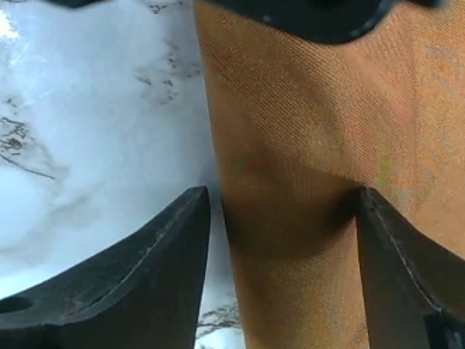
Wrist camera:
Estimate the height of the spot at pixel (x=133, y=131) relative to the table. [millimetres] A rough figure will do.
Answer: 0
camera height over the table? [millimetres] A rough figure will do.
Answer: 136
